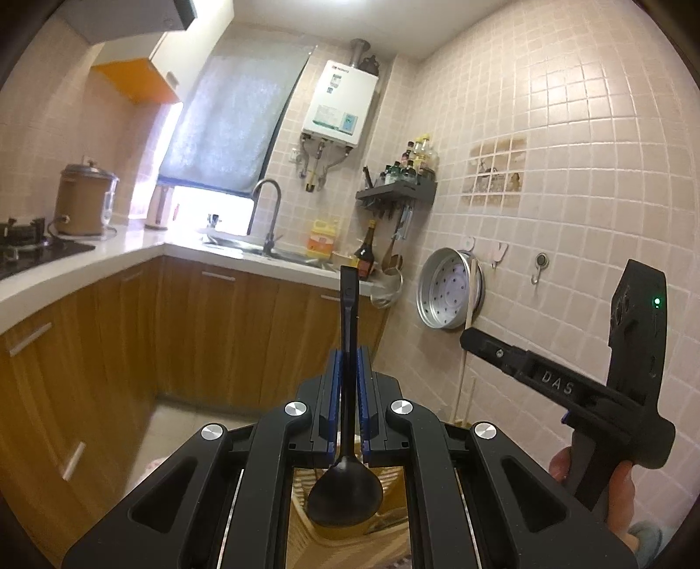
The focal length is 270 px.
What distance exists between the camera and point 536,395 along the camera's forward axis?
471 mm

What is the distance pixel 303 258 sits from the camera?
4.728ft

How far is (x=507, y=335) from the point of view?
600 mm

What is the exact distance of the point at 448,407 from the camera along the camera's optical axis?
2.433 ft

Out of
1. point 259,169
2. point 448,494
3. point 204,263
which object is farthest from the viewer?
point 259,169

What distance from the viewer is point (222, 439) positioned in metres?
0.062

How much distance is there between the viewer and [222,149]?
1301mm

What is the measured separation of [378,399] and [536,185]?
2.452 ft

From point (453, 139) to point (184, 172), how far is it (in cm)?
144.3

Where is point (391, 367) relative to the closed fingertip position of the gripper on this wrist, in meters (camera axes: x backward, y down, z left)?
(-0.980, 0.294, -0.181)

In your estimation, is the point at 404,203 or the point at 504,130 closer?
the point at 504,130

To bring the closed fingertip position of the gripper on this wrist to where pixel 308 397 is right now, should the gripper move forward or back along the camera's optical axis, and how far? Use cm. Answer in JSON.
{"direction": "back", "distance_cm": 4.2}

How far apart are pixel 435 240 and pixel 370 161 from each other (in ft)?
2.420

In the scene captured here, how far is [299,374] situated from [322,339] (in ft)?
0.680

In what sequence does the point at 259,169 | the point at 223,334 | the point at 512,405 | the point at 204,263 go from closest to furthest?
the point at 512,405
the point at 204,263
the point at 223,334
the point at 259,169

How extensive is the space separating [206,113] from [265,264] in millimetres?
1120

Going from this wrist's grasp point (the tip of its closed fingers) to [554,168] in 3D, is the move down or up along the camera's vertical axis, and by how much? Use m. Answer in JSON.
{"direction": "up", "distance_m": 0.347}

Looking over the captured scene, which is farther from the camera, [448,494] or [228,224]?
[228,224]

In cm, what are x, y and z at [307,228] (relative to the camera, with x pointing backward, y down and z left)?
(-158.0, -36.9, 25.4)

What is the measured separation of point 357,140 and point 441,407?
1.404m

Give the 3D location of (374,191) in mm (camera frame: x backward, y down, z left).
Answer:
(-1150, -440, -113)

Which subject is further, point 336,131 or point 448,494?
point 336,131

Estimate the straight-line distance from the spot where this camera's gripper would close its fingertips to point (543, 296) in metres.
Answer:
0.598

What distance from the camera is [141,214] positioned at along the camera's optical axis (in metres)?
1.156

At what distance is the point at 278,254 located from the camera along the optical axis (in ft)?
4.378

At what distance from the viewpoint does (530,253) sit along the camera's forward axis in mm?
569

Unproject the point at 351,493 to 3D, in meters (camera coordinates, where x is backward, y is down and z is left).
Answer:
(-0.093, 0.089, -0.001)
